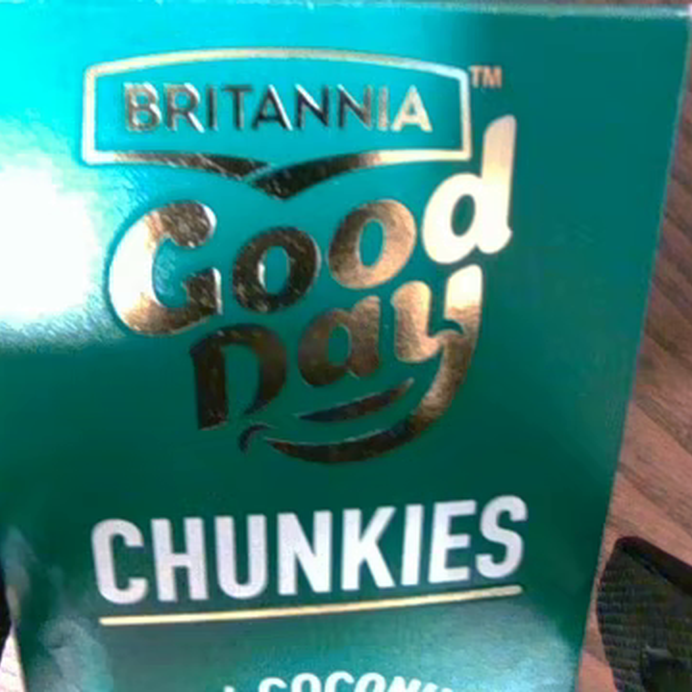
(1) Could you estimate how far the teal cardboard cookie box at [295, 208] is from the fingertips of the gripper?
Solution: Estimated at 5.6cm.
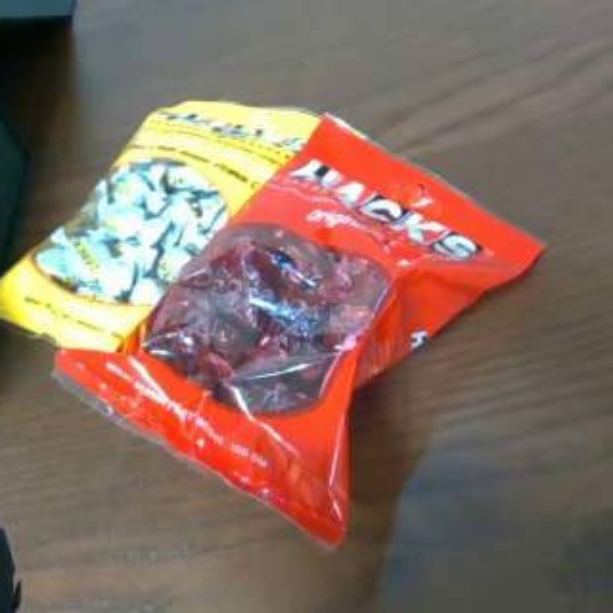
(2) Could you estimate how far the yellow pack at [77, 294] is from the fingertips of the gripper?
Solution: Estimated at 19.3cm.
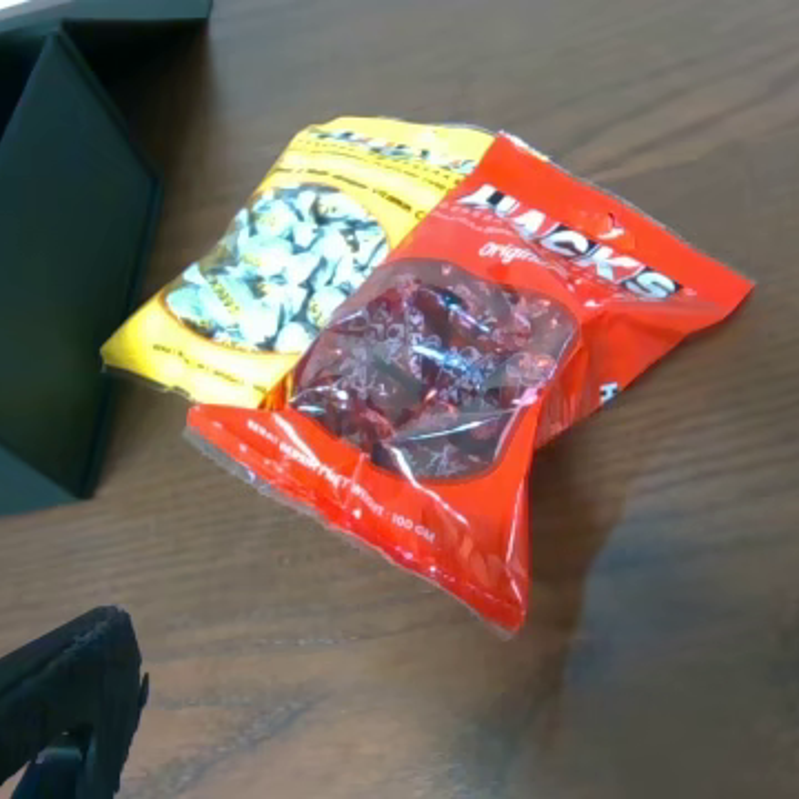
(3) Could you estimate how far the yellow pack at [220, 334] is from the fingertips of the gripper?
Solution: Estimated at 19.3cm.
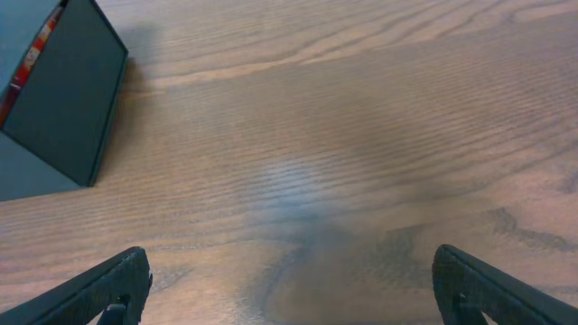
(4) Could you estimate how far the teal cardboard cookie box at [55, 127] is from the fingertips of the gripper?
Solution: Estimated at 21.5cm.
